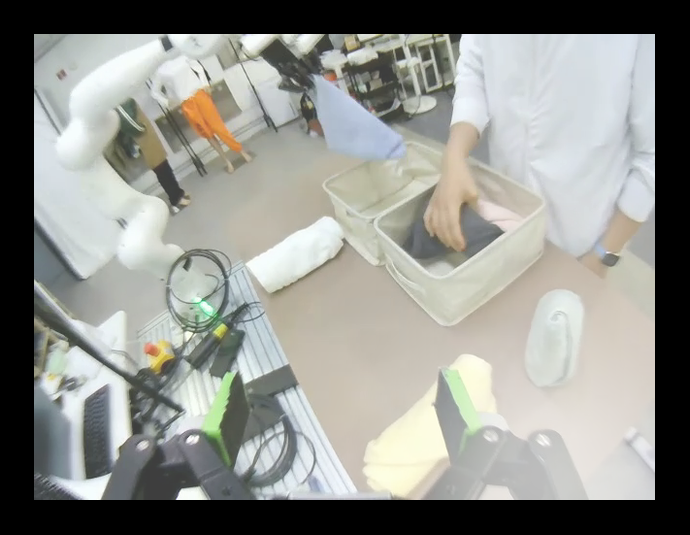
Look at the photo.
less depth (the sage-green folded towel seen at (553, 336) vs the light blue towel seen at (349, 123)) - The sage-green folded towel
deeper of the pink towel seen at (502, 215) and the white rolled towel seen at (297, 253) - The white rolled towel
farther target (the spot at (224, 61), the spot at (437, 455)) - The spot at (224, 61)
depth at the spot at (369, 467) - 45 centimetres
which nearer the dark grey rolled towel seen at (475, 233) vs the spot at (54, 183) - The dark grey rolled towel seen at (475, 233)
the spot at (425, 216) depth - 66 centimetres
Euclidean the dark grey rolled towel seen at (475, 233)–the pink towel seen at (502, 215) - 10 centimetres
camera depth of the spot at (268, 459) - 71 centimetres
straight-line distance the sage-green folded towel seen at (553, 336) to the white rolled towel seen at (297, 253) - 58 centimetres
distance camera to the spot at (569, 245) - 66 centimetres
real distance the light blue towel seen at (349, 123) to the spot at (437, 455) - 63 centimetres
